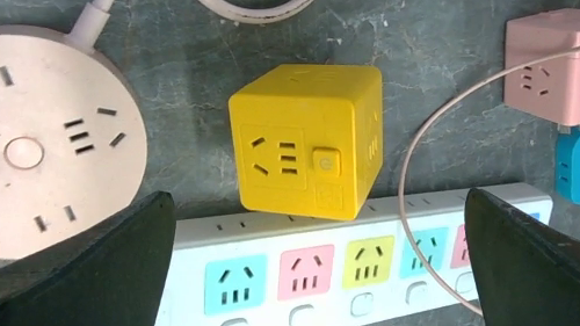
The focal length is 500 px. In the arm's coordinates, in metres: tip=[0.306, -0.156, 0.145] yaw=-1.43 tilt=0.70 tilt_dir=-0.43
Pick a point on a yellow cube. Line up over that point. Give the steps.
Yellow cube: at (306, 139)
Where the gripper would land: (235, 126)
Gap right in the picture ≈ 0.025 m
Gap up in the picture ≈ -0.003 m
Picture right, in the arm's axes = (cos(yaw), sin(yaw)) = (cos(-1.43), sin(-1.43)) = (0.140, -0.990)
Picture up, in the arm's axes = (-sin(yaw), cos(yaw)) = (0.990, 0.140)
Move = gap right × picture right + gap up × picture up = 0.025 × (0.140, -0.990) + (-0.003) × (0.990, 0.140) = (0.001, -0.025) m
Target = tip + move = (0.306, -0.156) + (0.001, -0.025) = (0.307, -0.181) m
Length of the move = √(0.001² + (-0.025)²) = 0.025 m
Lined up already (within 0.02 m)? 0.025 ≥ 0.02, so no
